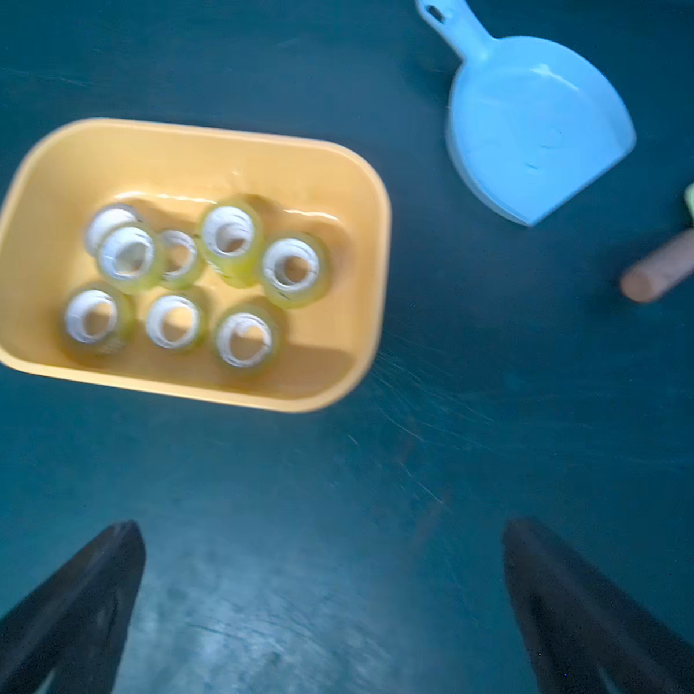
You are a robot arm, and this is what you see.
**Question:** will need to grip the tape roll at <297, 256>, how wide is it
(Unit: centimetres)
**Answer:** The tape roll at <297, 256> is approximately 5.2 centimetres in width.

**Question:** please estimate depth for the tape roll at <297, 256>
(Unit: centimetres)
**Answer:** From the lens, the tape roll at <297, 256> is about 29.0 centimetres away.

